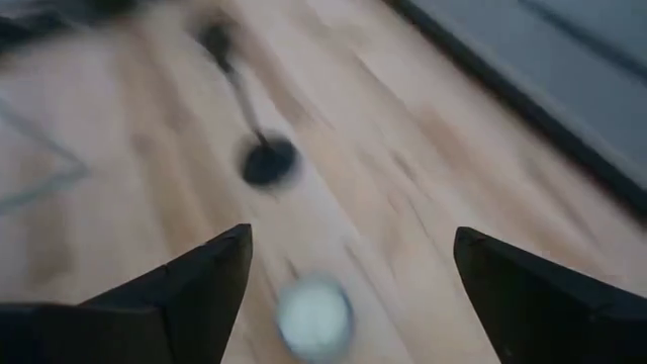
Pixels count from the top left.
[request] How far does the bowl @ 315,315 sit to either side of the jaws? Give it in millimeters. Roughly is fine.
[reply] 17 millimeters left.
[request] How far am I from the lone black holder @ 253,120, measured at the fingertips?
(a) 72 millimeters
(b) 150 millimeters
(c) 309 millimeters
[reply] c
[request] tcp to the bowl @ 315,315 along the approach axis, how far
(a) 101 millimeters
(b) 207 millimeters
(c) 423 millimeters
(d) 50 millimeters
[reply] a
[request] wrist camera vertical offset from the gripper's centerline to the bowl @ 315,315
(a) 126 millimeters down
(b) 126 millimeters up
[reply] a
